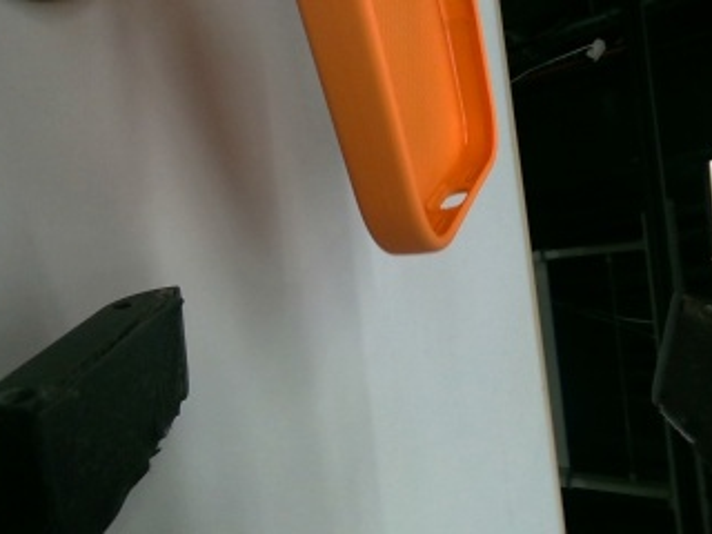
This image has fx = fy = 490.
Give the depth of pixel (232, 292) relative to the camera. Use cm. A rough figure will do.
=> Depth: 14 centimetres.
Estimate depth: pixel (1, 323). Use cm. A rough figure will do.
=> Maybe 10 centimetres.
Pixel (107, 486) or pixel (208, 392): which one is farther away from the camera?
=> Pixel (208, 392) is the farther one.
